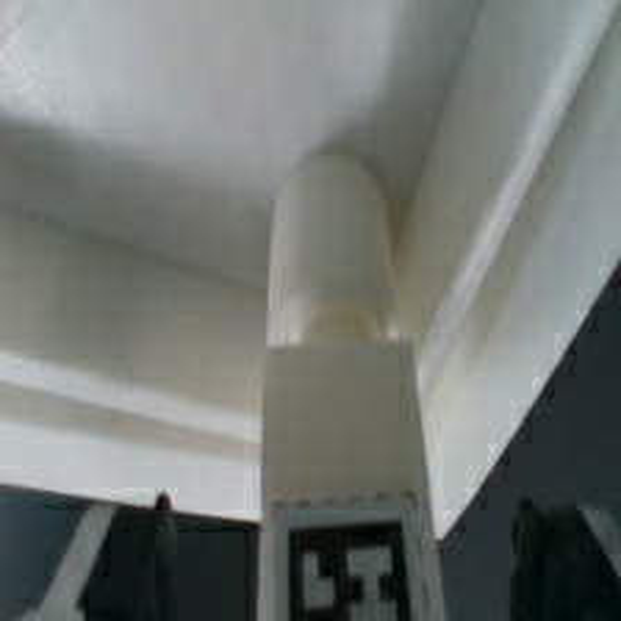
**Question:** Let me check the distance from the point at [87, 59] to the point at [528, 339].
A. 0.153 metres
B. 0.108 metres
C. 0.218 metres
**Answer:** B.

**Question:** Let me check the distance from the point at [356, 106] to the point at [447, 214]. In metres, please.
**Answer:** 0.026 metres

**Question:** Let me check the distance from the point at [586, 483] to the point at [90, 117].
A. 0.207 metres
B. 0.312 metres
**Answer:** A.

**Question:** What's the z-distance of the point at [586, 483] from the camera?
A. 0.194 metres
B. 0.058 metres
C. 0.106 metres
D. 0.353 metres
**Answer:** A.

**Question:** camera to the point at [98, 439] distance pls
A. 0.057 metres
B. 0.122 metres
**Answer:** B.

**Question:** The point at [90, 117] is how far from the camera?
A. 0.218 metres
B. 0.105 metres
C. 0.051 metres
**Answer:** B.

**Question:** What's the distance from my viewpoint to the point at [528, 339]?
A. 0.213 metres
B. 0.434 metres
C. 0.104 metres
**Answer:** C.

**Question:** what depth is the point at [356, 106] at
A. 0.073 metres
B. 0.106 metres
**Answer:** B.

